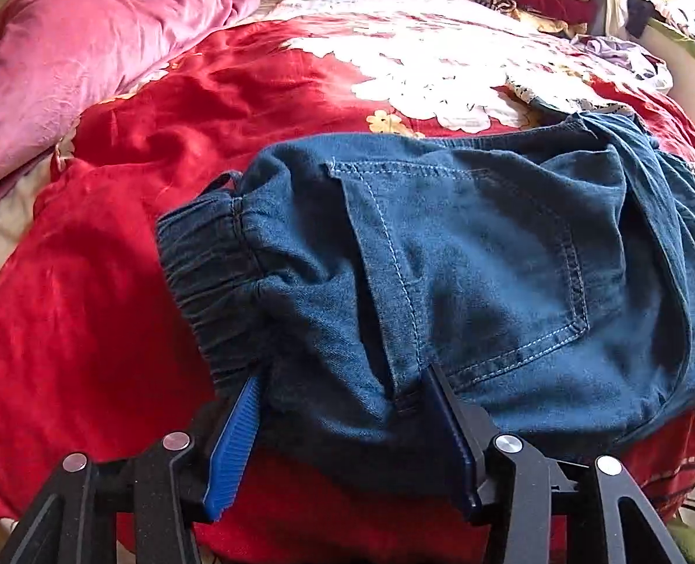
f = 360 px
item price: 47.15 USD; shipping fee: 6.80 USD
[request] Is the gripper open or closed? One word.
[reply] Open
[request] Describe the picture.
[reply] A two-fingered gripper is positioned at a denim garment with an elastic waistband, lying on a red floral cloth.
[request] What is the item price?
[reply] 47.15 USD
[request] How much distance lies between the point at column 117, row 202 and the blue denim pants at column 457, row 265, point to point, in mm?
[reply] 198 millimeters
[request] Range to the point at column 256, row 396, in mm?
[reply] 104 millimeters
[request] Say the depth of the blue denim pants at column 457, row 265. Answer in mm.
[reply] 140 millimeters
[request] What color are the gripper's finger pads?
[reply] The gripper's finger pads are blue.
